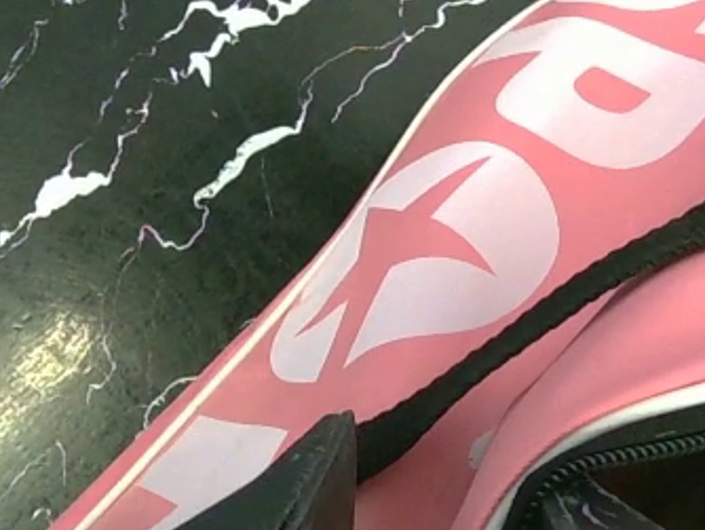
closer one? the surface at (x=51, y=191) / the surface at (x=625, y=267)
surface at (x=625, y=267)
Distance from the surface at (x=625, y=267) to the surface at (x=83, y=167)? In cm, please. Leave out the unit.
23.8
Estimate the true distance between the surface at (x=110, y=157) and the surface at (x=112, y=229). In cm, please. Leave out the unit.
2.7
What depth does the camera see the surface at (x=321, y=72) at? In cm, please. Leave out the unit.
34.1
